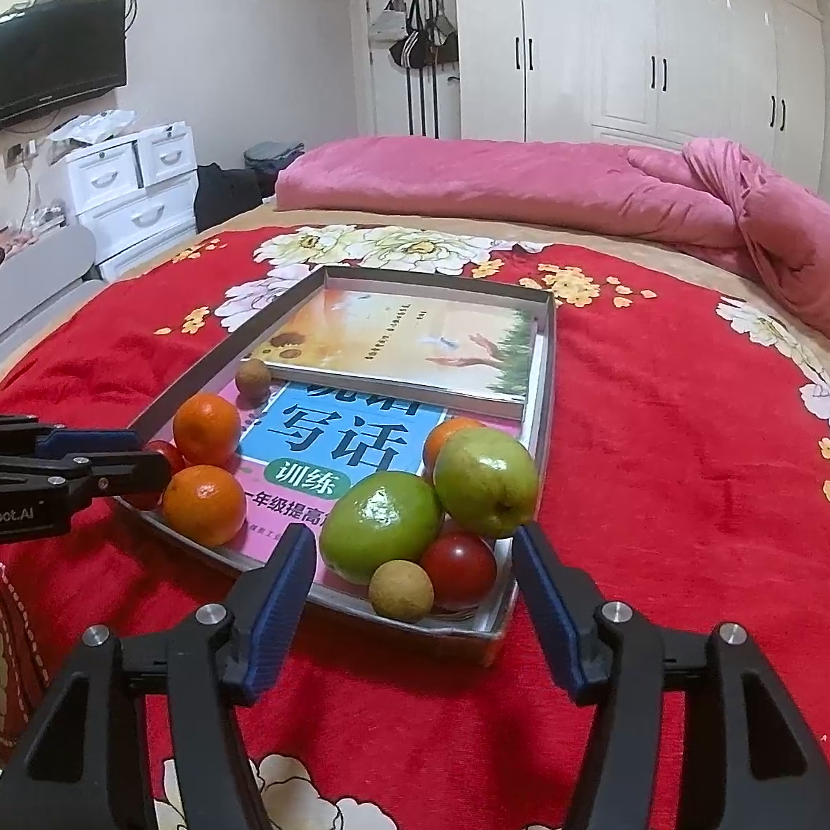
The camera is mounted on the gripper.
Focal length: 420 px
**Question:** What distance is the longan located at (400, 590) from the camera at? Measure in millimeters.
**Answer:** Approximately 136 mm.

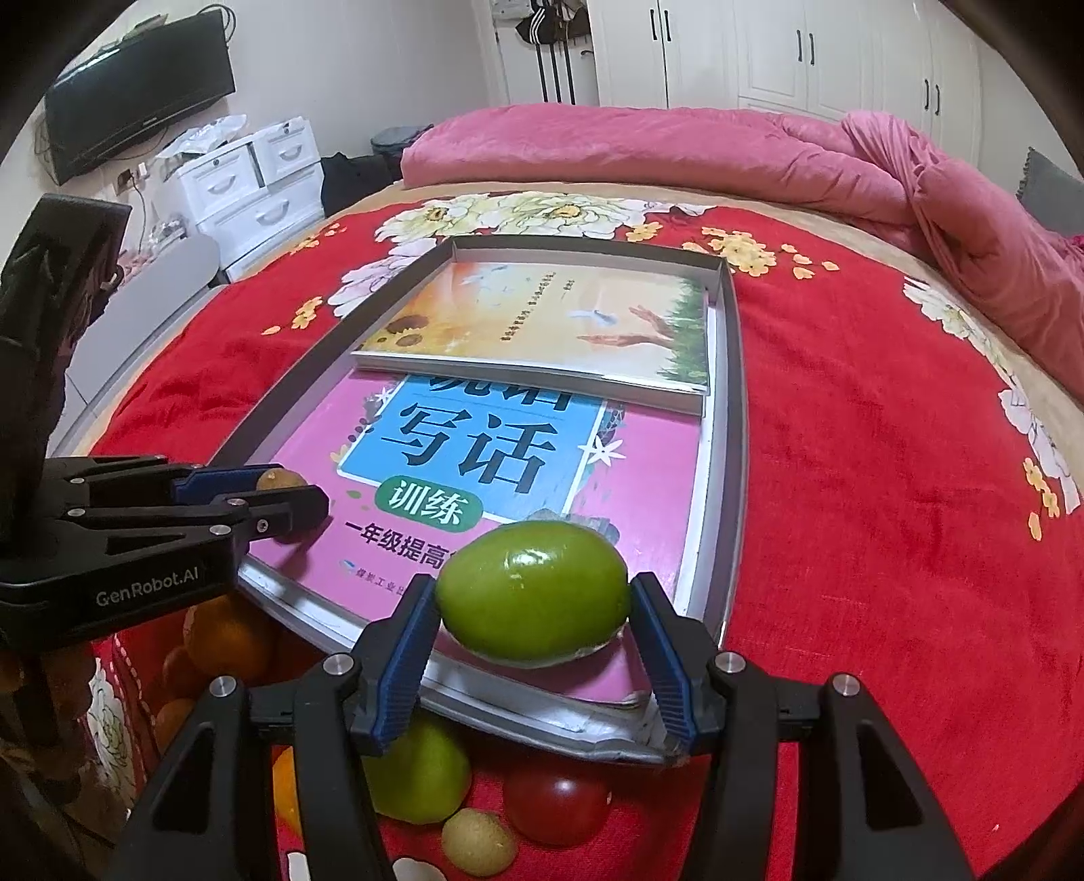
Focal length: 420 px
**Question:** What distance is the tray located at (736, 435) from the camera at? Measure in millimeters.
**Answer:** Approximately 147 mm.

